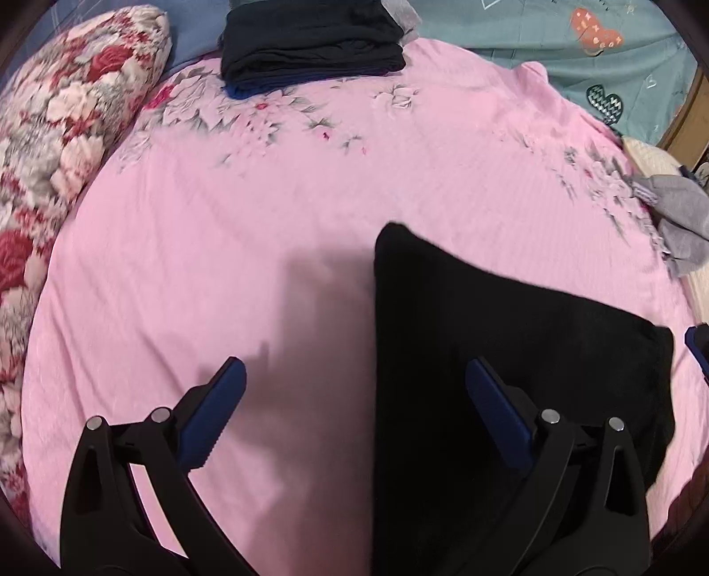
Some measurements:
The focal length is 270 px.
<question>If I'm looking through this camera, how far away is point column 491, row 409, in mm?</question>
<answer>Its depth is about 83 mm.</answer>
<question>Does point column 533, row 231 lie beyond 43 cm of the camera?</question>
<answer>no</answer>
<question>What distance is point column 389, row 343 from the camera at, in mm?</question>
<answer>Somewhere near 135 mm.</answer>
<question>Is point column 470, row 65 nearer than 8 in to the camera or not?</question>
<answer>no</answer>
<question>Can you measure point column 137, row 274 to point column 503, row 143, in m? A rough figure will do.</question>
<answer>I get 0.38 m.</answer>
